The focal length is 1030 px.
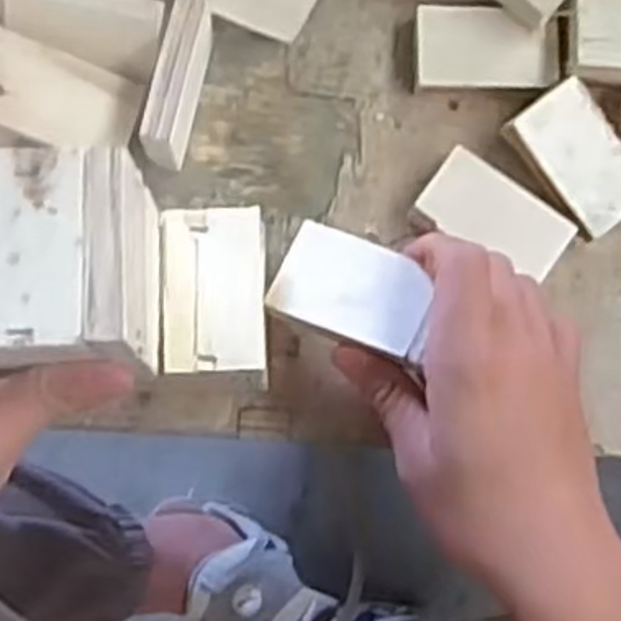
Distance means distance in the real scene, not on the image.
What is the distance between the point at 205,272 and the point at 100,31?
135 mm

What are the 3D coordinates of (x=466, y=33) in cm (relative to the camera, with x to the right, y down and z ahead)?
(7.7, -13.7, 51.4)

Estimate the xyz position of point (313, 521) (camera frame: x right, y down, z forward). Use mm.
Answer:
(3, 235, 1134)

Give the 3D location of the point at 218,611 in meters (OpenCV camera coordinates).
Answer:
(-0.076, 0.248, 0.842)

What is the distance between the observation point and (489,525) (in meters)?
0.397

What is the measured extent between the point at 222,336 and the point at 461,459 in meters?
0.114

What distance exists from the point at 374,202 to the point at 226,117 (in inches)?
3.36

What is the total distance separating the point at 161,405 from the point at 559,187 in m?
0.217

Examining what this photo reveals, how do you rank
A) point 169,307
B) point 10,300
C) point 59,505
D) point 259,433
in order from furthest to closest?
point 59,505 > point 259,433 > point 169,307 > point 10,300

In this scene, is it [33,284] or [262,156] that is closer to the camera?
[33,284]

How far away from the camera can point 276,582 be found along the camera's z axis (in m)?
0.852

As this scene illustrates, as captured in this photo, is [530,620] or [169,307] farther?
[169,307]

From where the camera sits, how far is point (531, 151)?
1.620ft

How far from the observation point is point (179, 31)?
0.484 m

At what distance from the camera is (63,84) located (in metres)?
0.498

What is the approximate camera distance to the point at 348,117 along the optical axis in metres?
0.523

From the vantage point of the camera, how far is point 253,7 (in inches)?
19.86

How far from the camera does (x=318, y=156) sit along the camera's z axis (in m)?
0.521

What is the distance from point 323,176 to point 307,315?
95 millimetres

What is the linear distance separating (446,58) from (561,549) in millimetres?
250

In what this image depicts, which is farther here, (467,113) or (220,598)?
(220,598)

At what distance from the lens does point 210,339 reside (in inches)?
17.23

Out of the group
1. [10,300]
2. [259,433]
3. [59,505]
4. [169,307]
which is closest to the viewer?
[10,300]
